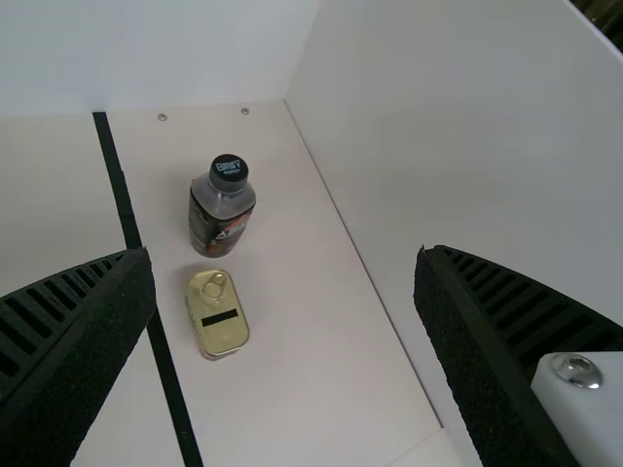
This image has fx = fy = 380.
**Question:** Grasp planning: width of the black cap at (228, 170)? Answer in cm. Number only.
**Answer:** 3.9

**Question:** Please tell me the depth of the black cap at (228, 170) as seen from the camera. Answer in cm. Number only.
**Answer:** 40.4

